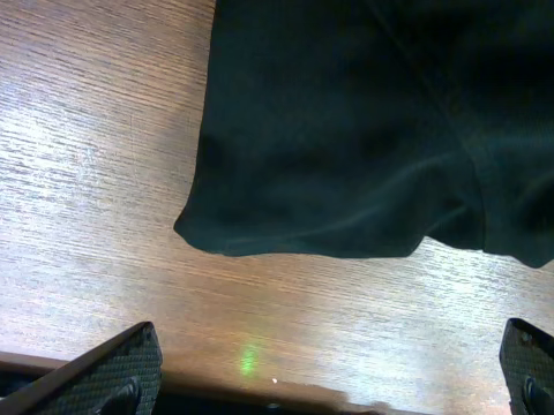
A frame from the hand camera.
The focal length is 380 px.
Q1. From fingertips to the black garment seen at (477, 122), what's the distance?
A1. 8.0 centimetres

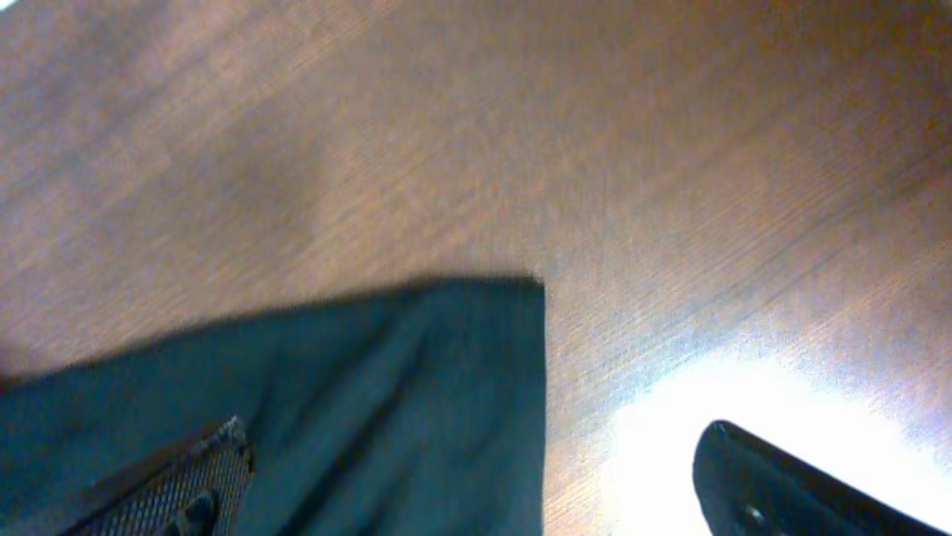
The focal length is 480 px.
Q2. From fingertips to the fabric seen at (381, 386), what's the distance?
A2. 19.7 centimetres

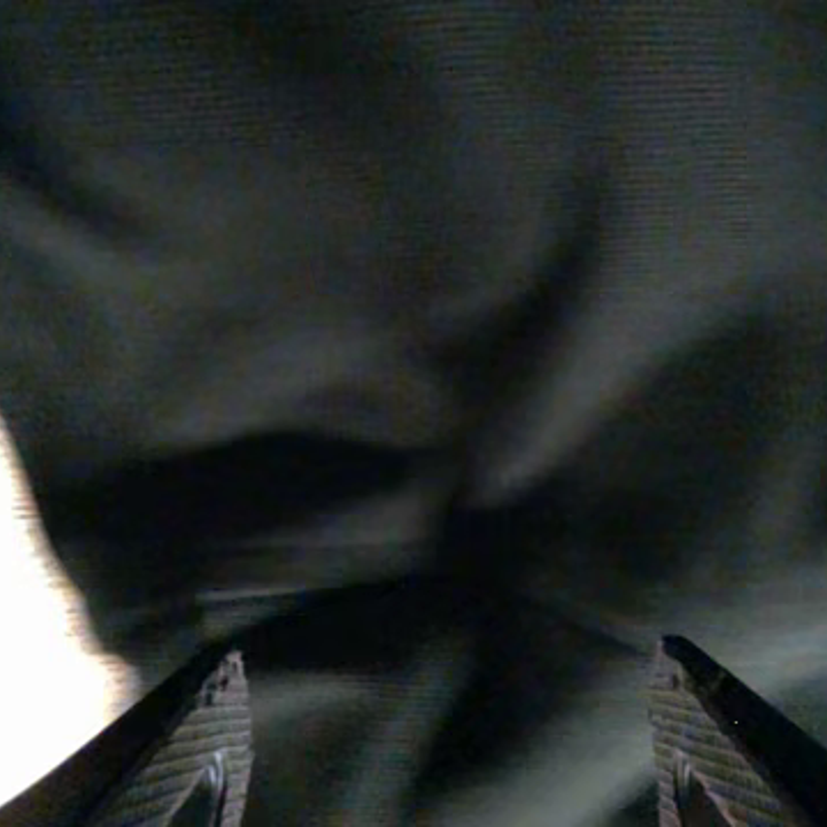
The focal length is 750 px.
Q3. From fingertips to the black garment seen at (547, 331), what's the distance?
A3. 5.1 centimetres

